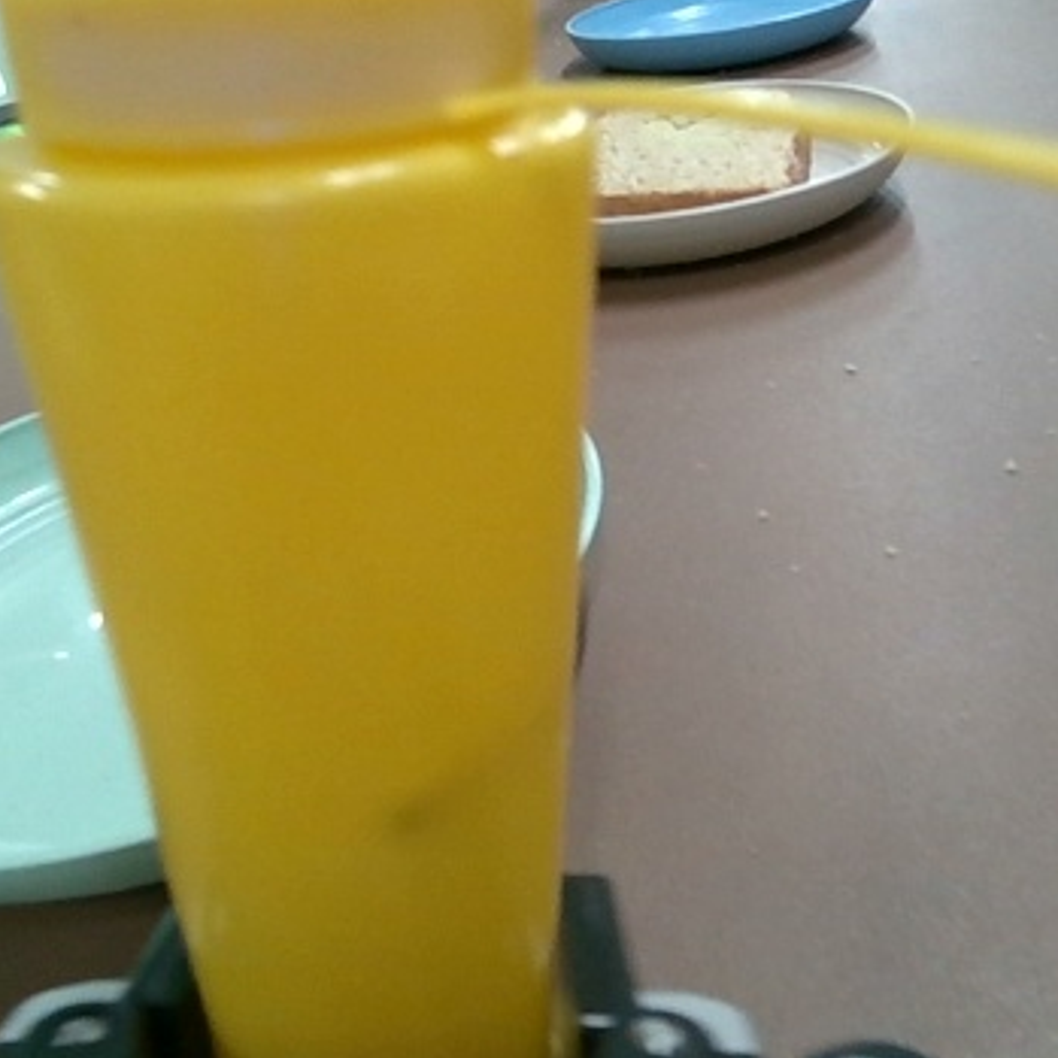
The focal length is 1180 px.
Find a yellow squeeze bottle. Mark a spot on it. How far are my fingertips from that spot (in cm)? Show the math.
Where the fingertips would meet: at (409, 938), depth ≈ 16.4 cm
Yellow squeeze bottle: at (301, 280), depth ≈ 6.9 cm
Forward = object depth - fingertip depth = 6.9 - 16.4 = -9.5 cm
Right of the fingertips ≈ 0.0 cm
Down from the fingertips ≈ -7.3 cm
Distance = √(forward² + right² + down²) = √((-9.5)² + 0.0² + (-7.3)²) = 12.0 cm
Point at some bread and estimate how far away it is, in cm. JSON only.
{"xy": [656, 165], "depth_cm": 47.1}
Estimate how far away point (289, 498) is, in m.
0.076
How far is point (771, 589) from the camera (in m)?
0.255
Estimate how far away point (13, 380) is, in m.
0.446
